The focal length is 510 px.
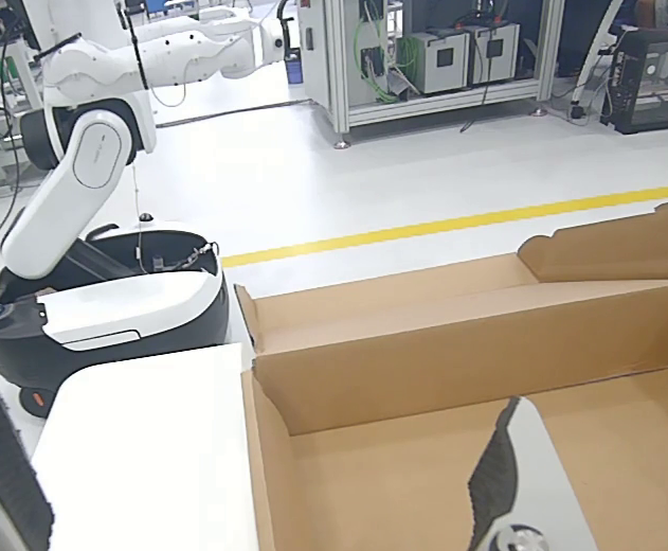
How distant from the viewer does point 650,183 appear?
2.415 m

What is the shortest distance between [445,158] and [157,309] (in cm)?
193.3

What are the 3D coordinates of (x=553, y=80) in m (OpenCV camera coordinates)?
(1.206, -1.071, 3.271)

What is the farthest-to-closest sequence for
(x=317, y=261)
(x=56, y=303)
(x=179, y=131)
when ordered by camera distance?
1. (x=179, y=131)
2. (x=317, y=261)
3. (x=56, y=303)

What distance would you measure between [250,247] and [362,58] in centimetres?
145.3

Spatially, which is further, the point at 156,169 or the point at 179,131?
the point at 179,131

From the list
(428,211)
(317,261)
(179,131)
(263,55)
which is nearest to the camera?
(263,55)

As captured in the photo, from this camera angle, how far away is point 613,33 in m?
3.197

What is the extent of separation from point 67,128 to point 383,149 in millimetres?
2029

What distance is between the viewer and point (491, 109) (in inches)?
132.44

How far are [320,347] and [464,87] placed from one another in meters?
3.180

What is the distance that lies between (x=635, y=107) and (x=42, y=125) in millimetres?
2838

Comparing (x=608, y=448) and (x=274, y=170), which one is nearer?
(x=608, y=448)

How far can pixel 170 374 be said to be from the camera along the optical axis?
43.0cm

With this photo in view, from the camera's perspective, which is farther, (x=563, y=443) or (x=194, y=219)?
(x=194, y=219)

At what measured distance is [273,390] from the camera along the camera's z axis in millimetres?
349

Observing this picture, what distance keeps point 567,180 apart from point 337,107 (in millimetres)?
1283

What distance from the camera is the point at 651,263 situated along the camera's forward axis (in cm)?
43.7

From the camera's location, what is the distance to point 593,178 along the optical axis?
8.150 feet

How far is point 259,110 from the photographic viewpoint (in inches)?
152.21

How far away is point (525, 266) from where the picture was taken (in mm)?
614

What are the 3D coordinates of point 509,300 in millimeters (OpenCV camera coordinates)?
(130, 20, 409)

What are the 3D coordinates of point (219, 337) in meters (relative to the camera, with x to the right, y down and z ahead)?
(-0.328, 0.175, 1.446)
